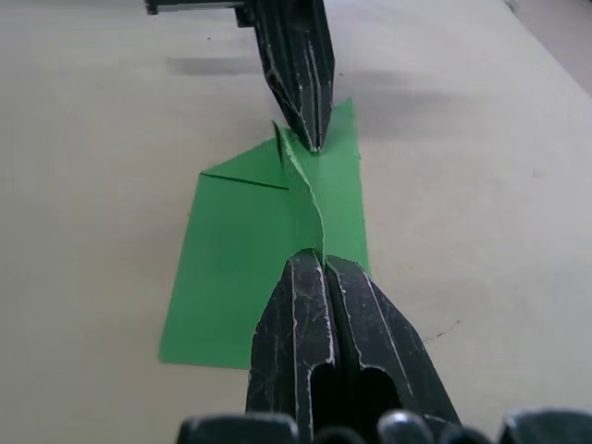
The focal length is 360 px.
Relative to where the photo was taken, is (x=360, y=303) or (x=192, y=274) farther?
(x=192, y=274)

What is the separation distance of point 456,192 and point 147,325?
150mm

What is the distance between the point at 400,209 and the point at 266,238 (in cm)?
6.4

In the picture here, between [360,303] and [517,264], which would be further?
[517,264]

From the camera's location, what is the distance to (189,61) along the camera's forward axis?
0.197 metres

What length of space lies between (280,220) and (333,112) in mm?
77

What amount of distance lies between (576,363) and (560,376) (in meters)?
0.012

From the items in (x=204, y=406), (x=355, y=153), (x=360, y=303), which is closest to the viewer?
(x=360, y=303)

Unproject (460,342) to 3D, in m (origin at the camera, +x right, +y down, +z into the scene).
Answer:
(0.061, 0.046, 0.135)

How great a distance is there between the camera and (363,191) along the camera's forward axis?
0.166 metres

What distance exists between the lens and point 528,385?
0.429 ft

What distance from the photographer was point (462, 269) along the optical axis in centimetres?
15.3

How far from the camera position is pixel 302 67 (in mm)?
160

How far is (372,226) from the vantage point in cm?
15.7

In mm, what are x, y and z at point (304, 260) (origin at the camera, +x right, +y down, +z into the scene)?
(2, 10, 86)

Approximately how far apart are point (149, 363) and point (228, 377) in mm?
26

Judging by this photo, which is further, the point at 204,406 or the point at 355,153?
the point at 355,153

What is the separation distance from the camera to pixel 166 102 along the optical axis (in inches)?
7.00

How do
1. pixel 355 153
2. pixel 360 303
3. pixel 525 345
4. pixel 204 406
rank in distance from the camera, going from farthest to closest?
1. pixel 355 153
2. pixel 525 345
3. pixel 204 406
4. pixel 360 303

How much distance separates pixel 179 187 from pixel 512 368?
0.487ft

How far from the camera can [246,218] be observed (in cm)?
15.1

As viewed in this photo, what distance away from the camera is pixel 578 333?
5.81 inches

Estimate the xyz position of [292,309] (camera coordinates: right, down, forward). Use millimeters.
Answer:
(-1, 17, 68)
